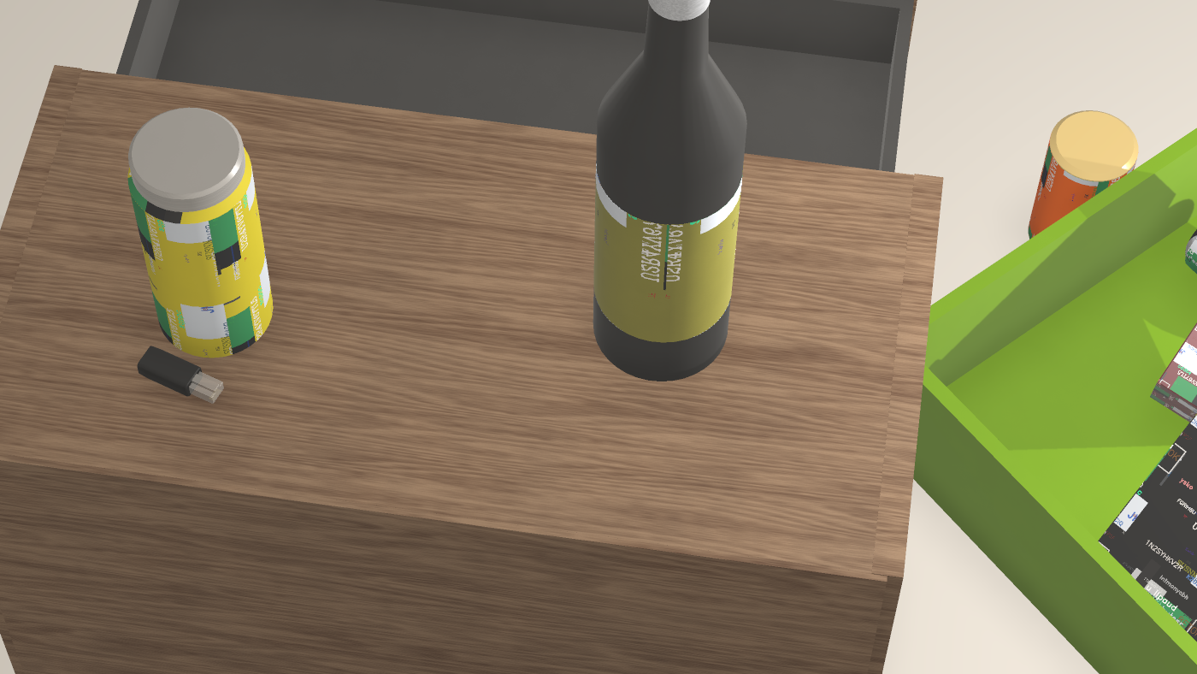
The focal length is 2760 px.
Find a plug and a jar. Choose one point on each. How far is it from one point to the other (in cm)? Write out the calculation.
Plug: pixel (179, 375), depth: about 151.4 cm
Jar: pixel (200, 232), depth: about 142.8 cm
Difference across the image: about 7.9 cm
Depth difference = 151.4 - 142.8 = 8.6 cm
Distance = sqrt(difference across the image^2 + depth difference^2) = sqrt(7.9^2 + 8.6^2) = 11.7 cm
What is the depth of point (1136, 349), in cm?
209.6
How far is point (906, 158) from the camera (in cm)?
219.6
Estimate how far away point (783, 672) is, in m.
1.569
